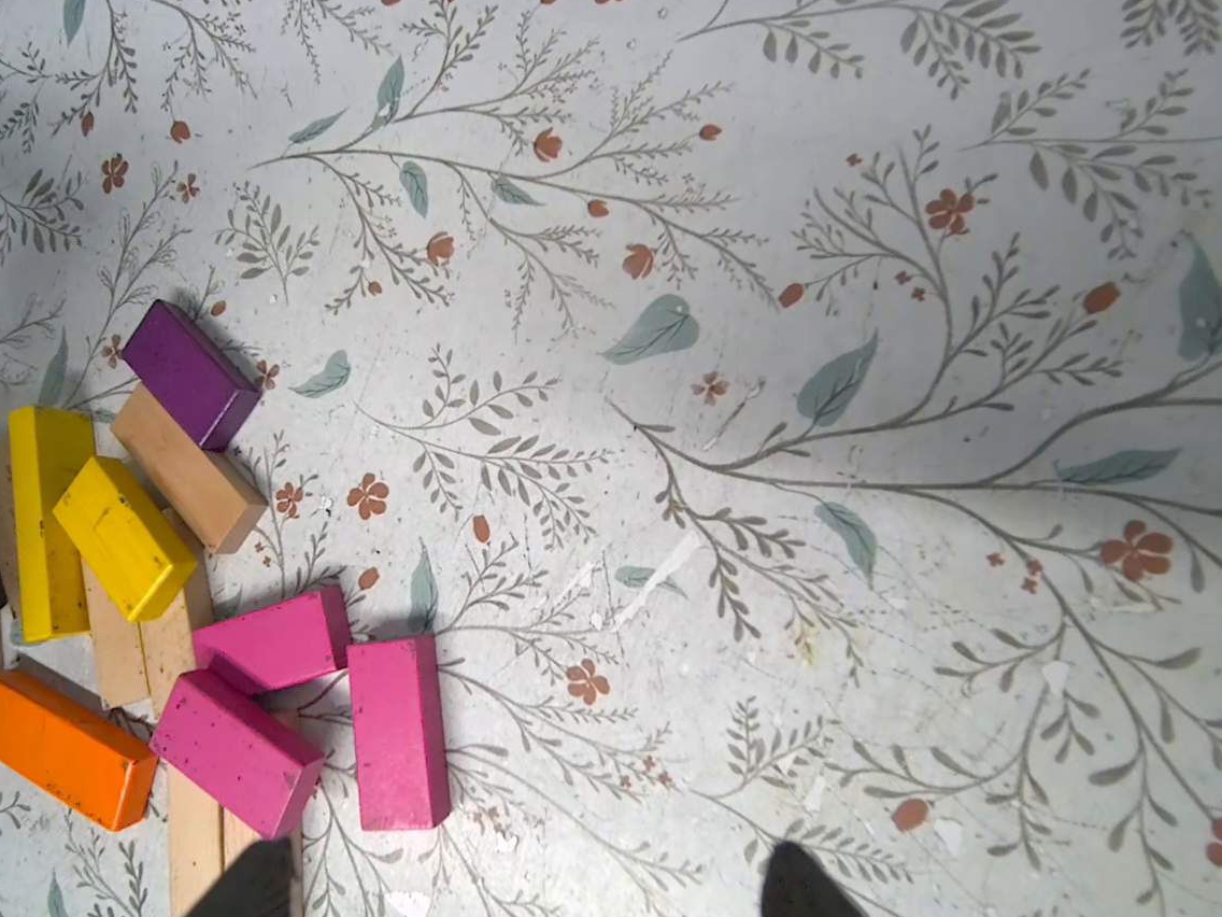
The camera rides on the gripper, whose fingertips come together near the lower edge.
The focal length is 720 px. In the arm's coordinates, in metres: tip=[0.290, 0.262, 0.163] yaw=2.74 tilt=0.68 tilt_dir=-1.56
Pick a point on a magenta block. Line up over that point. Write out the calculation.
Magenta block: at (222, 742)
Spot straight below the gripper: (677, 709)
Gap right in the image: about -0.156 m
Gap up in the image: about -0.014 m
Image right, in the arm's axes = (cos(yaw), sin(yaw)) = (cos(2.74), sin(2.74)) = (-0.920, 0.391)
Image up, in the arm's axes = (-sin(yaw), cos(yaw)) = (-0.391, -0.920)
Move = gap right * image right + gap up * image up = -0.156 * (-0.920, 0.391) + (-0.014) * (-0.391, -0.920) = (0.149, -0.048) m
Target = tip + move = (0.290, 0.262) + (0.149, -0.048) = (0.439, 0.214) m
Length of the move = sqrt(0.149^2 + (-0.048)^2) = 0.157 m
Lined up to begin with (within 0.02 m)? 0.157 >= 0.02, so no
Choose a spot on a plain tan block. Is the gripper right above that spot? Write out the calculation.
Plain tan block: at (214, 495)
Spot straight below the gripper: (677, 709)
Gap right in the image: about -0.176 m
Gap up in the image: about 0.070 m
Image right, in the arm's axes = (cos(yaw), sin(yaw)) = (cos(2.74), sin(2.74)) = (-0.920, 0.391)
Image up, in the arm's axes = (-sin(yaw), cos(yaw)) = (-0.391, -0.920)
Move = gap right * image right + gap up * image up = -0.176 * (-0.920, 0.391) + 0.070 * (-0.391, -0.920) = (0.135, -0.133) m
Target = tip + move = (0.290, 0.262) + (0.135, -0.133) = (0.425, 0.129) m
Length of the move = sqrt(0.135^2 + (-0.133)^2) = 0.190 m
Lined up (within 0.02 m)? 0.190 >= 0.02, so no
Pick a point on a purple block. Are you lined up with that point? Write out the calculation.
Purple block: at (208, 396)
Spot straight below the gripper: (677, 709)
Gap right in the image: about -0.180 m
Gap up in the image: about 0.107 m
Image right, in the arm's axes = (cos(yaw), sin(yaw)) = (cos(2.74), sin(2.74)) = (-0.920, 0.391)
Image up, in the arm's axes = (-sin(yaw), cos(yaw)) = (-0.391, -0.920)
Move = gap right * image right + gap up * image up = -0.180 * (-0.920, 0.391) + 0.107 * (-0.391, -0.920) = (0.124, -0.169) m
Target = tip + move = (0.290, 0.262) + (0.124, -0.169) = (0.414, 0.093) m
Length of the move = sqrt(0.124^2 + (-0.169)^2) = 0.210 m
Lined up (within 0.02 m)? 0.210 >= 0.02, so no
